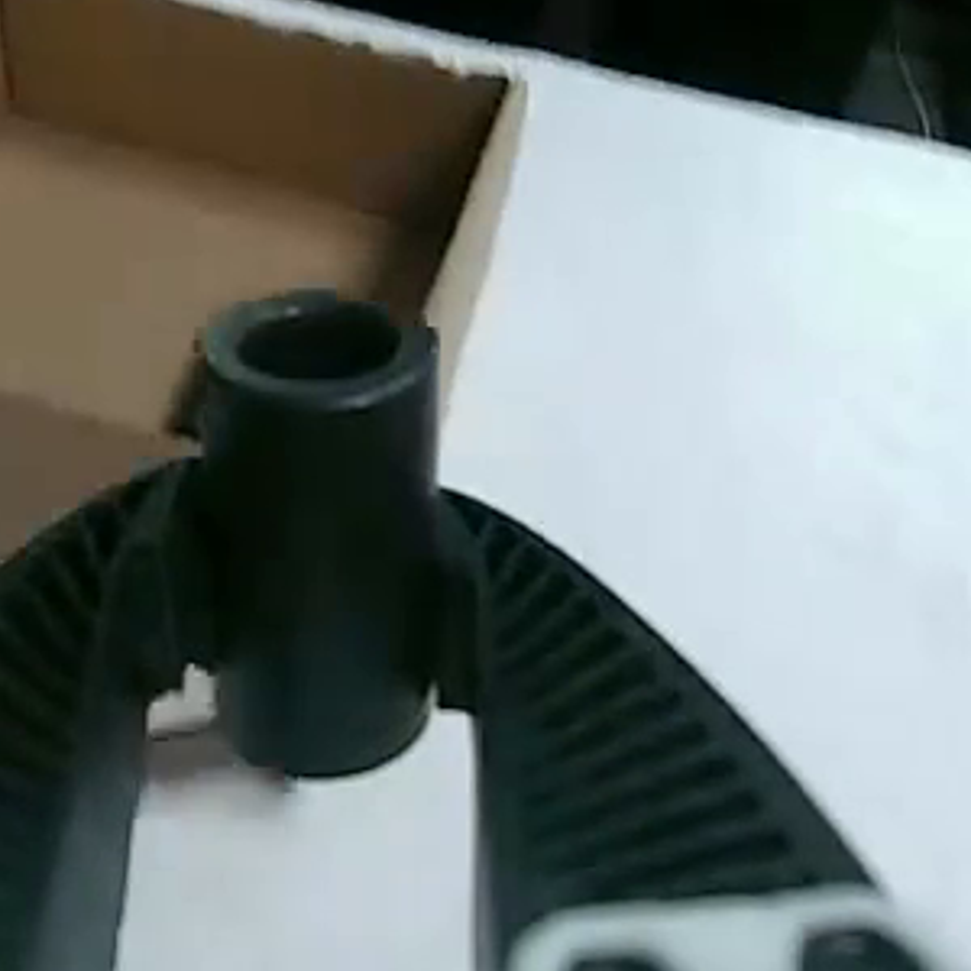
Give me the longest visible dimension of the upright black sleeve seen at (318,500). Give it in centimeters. It measures roughly 4.5 centimeters.
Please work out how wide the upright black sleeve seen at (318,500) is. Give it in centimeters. Best guess: 2.2 centimeters.
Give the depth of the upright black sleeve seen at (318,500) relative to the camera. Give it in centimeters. That's 12.1 centimeters.
